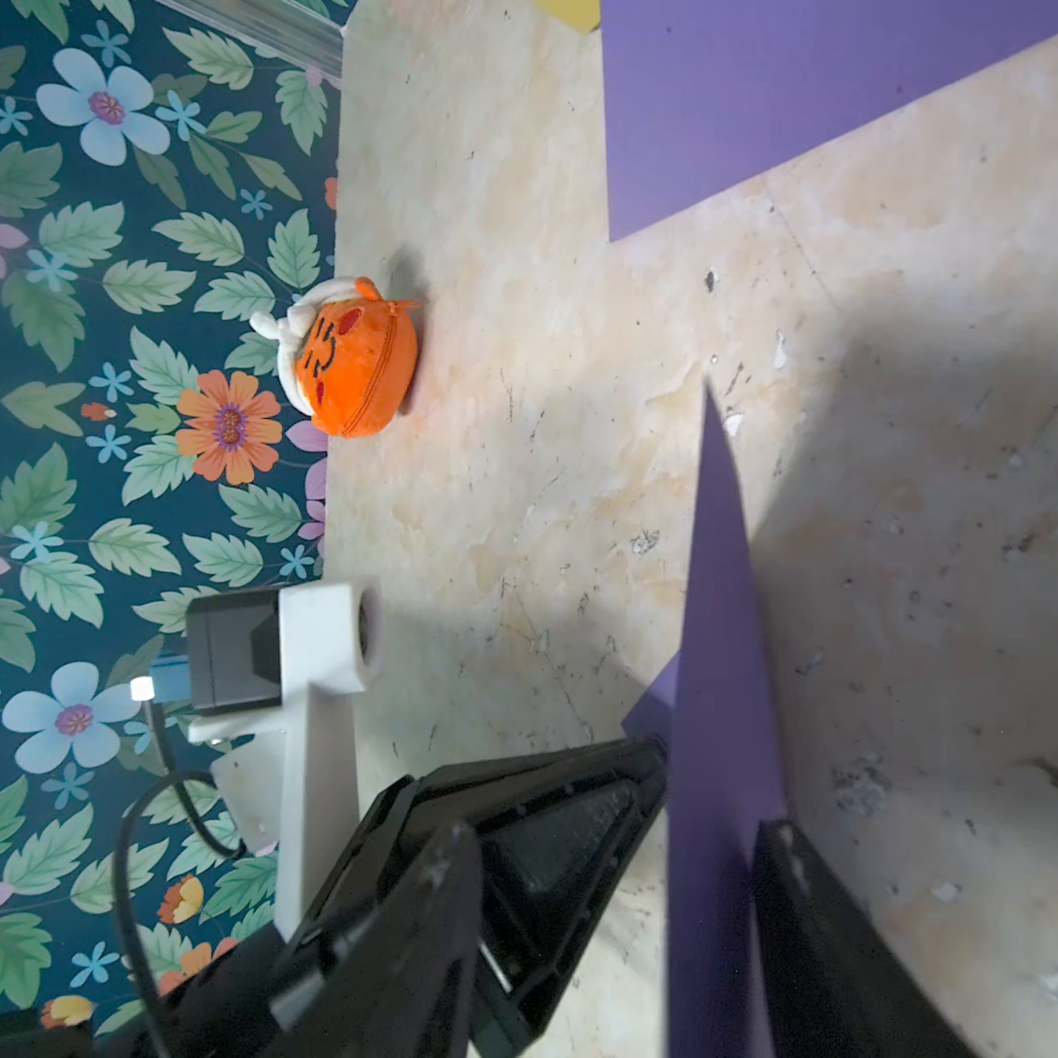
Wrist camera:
The true width of the orange plush toy is 96 mm.
The orange plush toy is at a depth of 354 mm.
